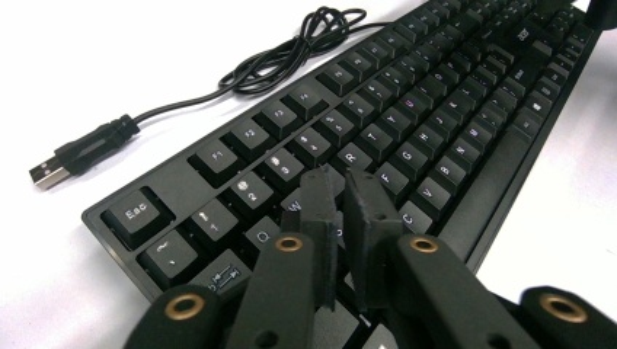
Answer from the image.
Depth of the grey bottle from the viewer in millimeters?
I can't answer that: there isn't a grey bottle in the photo.
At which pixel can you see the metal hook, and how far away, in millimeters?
This image doesn't seem to have a metal hook in it.
Where in the image do you see a USB plug, and how far from the camera (in millimeters)?
(48, 173), 133 mm
